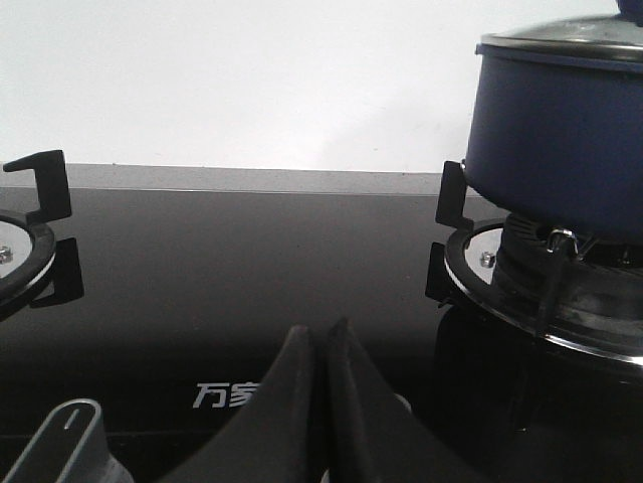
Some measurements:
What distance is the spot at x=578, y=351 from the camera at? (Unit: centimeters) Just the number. 26.5
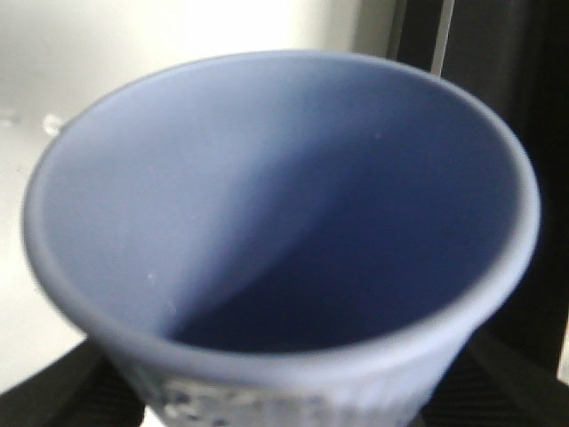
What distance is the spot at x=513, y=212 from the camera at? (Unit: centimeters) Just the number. 7.2
